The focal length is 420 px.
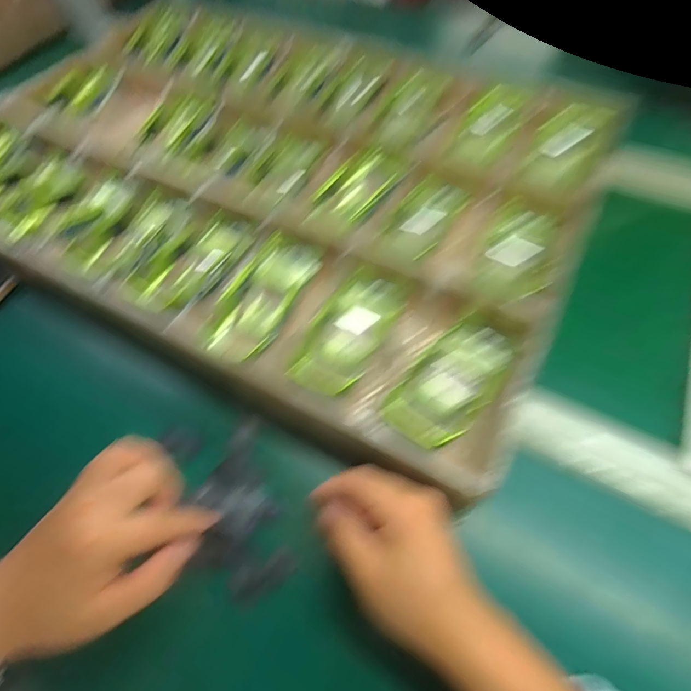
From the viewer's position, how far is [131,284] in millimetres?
344

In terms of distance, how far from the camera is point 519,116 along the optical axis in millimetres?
496

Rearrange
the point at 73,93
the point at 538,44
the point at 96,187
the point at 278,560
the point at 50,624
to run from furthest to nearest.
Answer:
the point at 538,44, the point at 73,93, the point at 96,187, the point at 278,560, the point at 50,624

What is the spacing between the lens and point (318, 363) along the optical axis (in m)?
0.334

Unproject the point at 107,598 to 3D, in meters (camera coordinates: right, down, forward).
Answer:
(-0.124, 0.130, 0.206)

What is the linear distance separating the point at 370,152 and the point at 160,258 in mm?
246

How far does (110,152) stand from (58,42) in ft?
1.271

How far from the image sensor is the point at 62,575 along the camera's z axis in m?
0.191

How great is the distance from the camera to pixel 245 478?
0.302 metres

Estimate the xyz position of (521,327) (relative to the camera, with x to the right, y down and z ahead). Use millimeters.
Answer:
(134, -14, 348)

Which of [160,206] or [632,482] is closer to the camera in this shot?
[632,482]

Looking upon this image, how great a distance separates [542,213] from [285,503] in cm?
36.2

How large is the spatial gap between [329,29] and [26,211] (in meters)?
0.839

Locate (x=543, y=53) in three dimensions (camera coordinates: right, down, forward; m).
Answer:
(0.324, -0.489, 0.743)

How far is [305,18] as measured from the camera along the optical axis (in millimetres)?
909

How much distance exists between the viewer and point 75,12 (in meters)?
0.632

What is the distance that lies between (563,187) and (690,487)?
1.004ft

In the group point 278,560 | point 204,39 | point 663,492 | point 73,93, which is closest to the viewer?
point 278,560

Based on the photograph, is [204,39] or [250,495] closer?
[250,495]

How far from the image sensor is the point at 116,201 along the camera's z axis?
0.408m

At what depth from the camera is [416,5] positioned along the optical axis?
4.273 ft

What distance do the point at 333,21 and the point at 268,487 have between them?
1017 millimetres

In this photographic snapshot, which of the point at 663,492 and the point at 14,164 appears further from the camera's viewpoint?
the point at 14,164
